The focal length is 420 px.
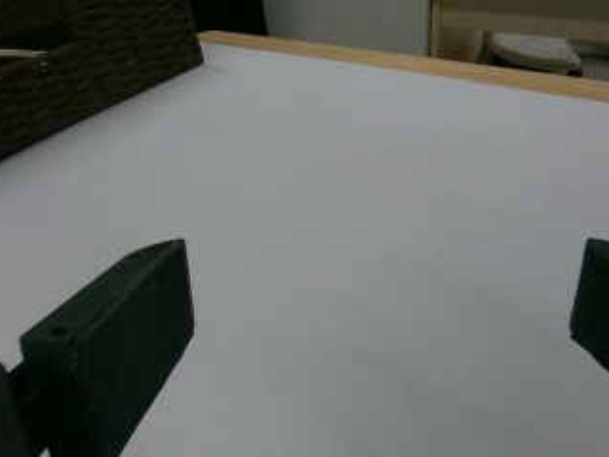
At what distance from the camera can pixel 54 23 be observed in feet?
1.349

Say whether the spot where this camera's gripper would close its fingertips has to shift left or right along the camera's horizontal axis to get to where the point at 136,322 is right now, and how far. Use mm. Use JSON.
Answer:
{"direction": "left", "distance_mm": 49}

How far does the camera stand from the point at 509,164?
0.973 ft

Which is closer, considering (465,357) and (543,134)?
(465,357)

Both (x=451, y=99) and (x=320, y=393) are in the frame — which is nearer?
(x=320, y=393)

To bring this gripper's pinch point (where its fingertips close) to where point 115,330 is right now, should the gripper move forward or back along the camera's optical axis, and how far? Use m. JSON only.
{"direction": "back", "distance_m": 0.042}

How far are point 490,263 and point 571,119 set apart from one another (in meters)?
0.191

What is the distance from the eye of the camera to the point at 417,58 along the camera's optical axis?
0.519 metres

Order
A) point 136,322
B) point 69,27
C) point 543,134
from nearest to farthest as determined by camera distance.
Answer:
point 136,322 → point 543,134 → point 69,27

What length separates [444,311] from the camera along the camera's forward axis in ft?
0.699

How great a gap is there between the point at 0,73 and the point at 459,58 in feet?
5.430

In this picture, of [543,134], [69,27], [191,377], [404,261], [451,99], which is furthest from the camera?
[69,27]

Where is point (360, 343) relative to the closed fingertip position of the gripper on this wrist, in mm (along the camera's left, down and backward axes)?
(-9, 52, -97)

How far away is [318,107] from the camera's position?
16.24 inches

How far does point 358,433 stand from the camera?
176 mm

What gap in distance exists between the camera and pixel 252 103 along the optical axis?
439 mm

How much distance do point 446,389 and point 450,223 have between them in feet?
0.371

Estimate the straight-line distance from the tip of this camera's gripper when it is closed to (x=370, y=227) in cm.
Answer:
16.2

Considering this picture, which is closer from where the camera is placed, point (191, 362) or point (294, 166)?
point (191, 362)

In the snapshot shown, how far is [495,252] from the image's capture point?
0.237 metres

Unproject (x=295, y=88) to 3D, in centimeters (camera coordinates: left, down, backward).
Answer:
(0.8, -15.3, -45.4)

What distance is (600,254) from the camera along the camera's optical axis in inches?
3.00

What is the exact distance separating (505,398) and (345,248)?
123mm

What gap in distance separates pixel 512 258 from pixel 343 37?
158.1 centimetres

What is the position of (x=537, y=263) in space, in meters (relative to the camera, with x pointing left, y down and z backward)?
(-0.134, 0.020, -0.225)

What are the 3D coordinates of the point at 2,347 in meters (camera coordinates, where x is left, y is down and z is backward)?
(0.166, 0.066, -0.245)

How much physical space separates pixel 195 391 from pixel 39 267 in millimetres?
161
